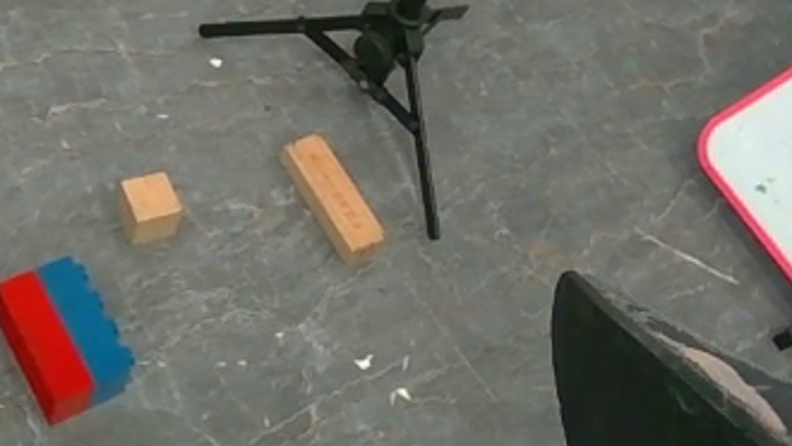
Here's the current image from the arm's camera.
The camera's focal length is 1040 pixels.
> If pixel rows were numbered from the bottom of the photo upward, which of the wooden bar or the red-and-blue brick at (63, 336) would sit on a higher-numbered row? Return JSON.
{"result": "the wooden bar"}
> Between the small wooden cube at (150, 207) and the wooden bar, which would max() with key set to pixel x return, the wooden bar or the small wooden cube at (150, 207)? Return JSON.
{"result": "the wooden bar"}
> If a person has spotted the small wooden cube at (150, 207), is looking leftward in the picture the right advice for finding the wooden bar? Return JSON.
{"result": "no"}
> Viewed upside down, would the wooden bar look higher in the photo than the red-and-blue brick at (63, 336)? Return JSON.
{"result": "no"}
